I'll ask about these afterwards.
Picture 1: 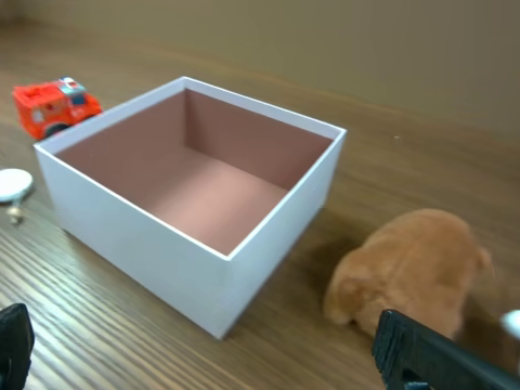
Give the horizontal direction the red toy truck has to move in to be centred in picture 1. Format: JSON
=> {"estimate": "right"}
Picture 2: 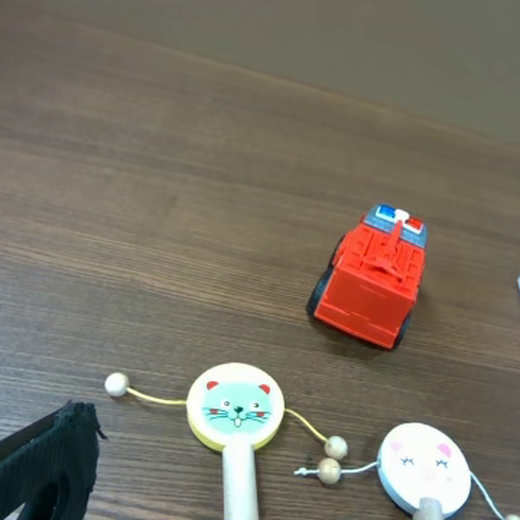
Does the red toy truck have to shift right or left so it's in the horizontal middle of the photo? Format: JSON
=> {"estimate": "left"}
